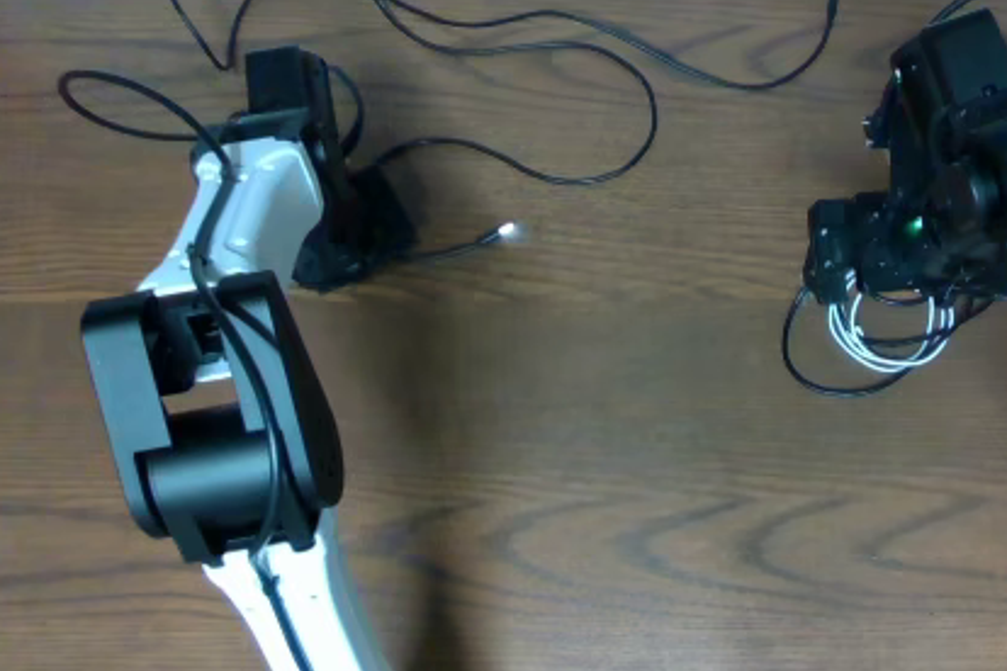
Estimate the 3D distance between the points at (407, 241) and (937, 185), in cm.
44.8
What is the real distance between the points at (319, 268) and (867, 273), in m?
0.444
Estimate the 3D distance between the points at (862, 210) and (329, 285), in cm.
45.1
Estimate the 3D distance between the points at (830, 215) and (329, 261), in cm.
41.0
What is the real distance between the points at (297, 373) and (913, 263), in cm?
37.3
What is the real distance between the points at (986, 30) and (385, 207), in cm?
49.6
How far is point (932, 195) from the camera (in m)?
0.668
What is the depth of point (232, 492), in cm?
54.7
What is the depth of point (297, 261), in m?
0.887
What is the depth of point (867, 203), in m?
0.708
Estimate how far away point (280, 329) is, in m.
0.544
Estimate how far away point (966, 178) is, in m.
0.550
